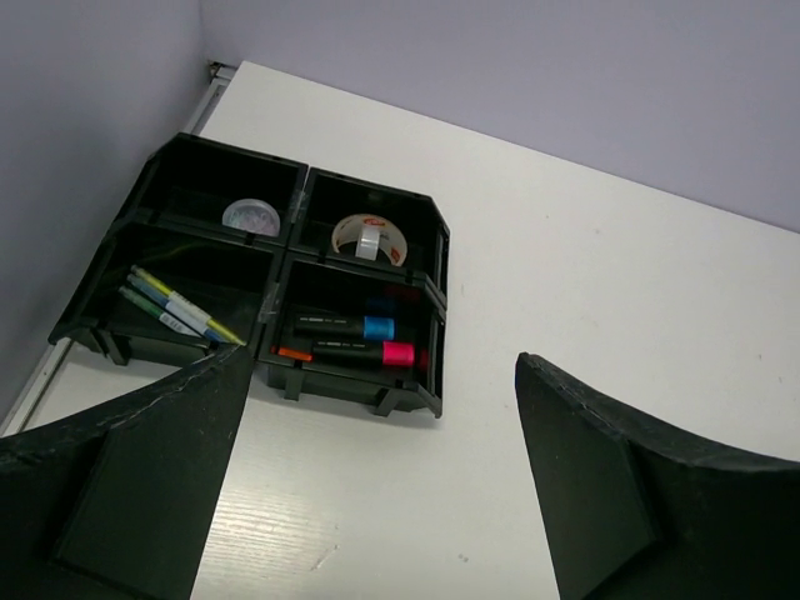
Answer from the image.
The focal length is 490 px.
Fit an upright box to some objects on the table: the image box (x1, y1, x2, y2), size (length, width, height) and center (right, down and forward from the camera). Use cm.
- black plastic storage bin: [258, 252, 445, 418]; [17.4, 12.2, 7.9]; [-4.0, 4.3, 48.2] cm

